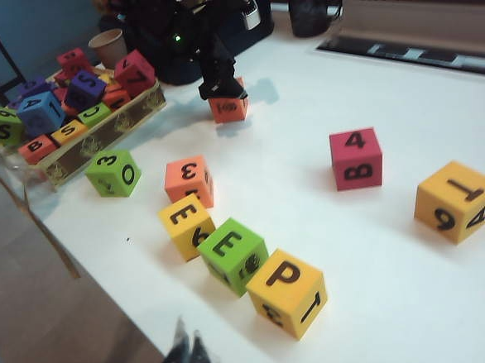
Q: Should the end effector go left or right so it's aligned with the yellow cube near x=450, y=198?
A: Right, as far as I can tell.
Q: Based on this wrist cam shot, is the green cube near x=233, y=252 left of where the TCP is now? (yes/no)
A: No
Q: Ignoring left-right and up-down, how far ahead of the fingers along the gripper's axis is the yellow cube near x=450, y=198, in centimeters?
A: About 24 cm, forward only.
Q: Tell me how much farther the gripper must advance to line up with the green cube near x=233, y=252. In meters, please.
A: About 0.23 m along the axis.
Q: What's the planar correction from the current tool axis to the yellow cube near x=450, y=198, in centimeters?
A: Move the gripper 21 cm to the right and 10 cm down.
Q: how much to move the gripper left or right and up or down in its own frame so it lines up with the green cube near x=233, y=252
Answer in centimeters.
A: In gripper coordinates, pointing the fingers straight at the green cube near x=233, y=252 calls for a shift of 1 cm to the right and 16 cm down.
